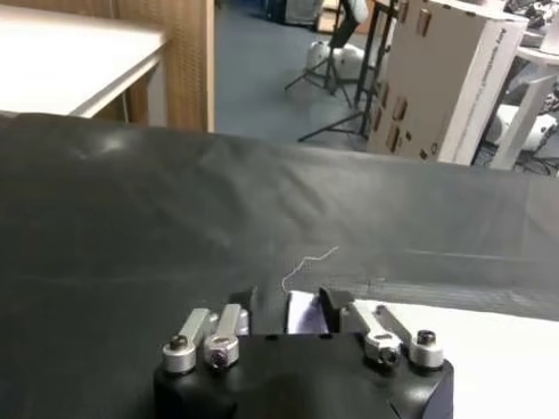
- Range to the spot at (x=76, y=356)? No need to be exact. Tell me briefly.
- Estimated at 18 centimeters.
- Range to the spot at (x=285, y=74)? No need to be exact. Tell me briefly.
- Estimated at 356 centimeters.
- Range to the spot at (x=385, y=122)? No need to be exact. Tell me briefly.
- Estimated at 167 centimeters.
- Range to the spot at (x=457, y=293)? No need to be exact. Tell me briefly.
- Estimated at 25 centimeters.
